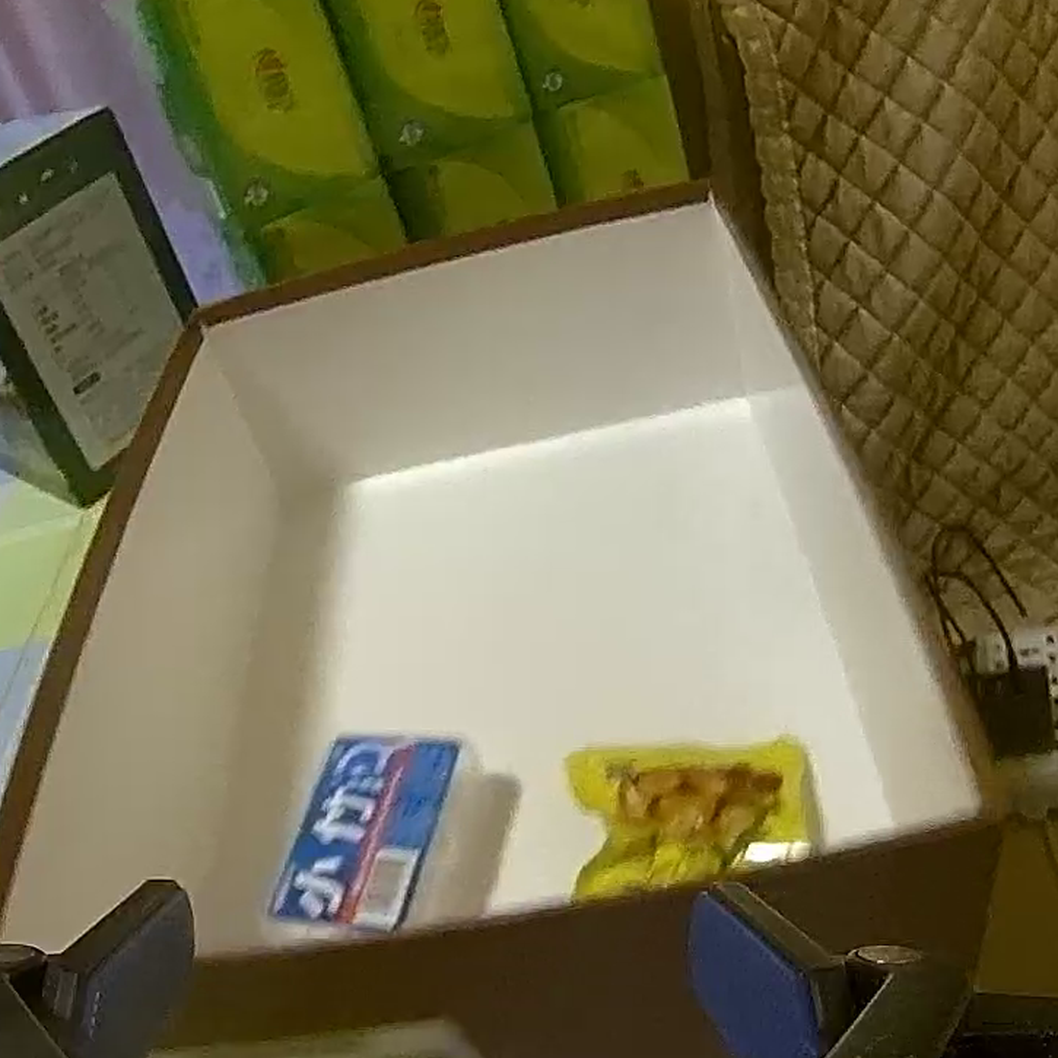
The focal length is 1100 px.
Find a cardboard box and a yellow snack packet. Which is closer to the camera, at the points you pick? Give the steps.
Cardboard box: pixel (537, 496), depth ≈ 50.8 cm
Yellow snack packet: pixel (692, 813), depth ≈ 33.9 cm
Comparison: 33.9 < 50.8
Closer to the camera: yellow snack packet
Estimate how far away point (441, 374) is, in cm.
51.0
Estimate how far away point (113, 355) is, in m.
0.60
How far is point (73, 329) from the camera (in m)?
0.58
